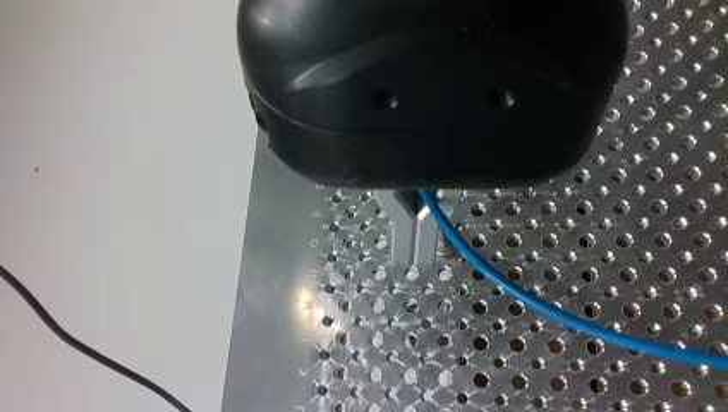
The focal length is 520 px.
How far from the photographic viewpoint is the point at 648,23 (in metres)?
0.335

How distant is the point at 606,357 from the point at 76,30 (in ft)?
1.531

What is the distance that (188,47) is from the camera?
1.343ft

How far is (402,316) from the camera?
30.7 cm

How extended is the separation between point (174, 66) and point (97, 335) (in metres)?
0.206

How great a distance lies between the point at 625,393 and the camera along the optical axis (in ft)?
0.896

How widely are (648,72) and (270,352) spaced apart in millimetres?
289

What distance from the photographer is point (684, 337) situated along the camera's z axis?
0.904ft

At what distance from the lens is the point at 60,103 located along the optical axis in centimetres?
41.5

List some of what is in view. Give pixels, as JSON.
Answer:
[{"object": "loose black wire", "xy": [86, 352]}, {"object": "blue cable", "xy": [522, 294]}]

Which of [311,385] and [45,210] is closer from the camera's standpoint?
[311,385]

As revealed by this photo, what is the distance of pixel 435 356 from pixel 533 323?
0.190ft

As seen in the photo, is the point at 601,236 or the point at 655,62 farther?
the point at 655,62

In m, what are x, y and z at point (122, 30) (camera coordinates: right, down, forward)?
(-0.200, -0.153, 0.428)

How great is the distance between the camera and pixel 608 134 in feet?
1.040

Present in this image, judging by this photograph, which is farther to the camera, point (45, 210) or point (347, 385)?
point (45, 210)

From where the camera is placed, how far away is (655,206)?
0.299 m

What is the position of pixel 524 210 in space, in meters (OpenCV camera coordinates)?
(0.093, -0.005, 0.313)
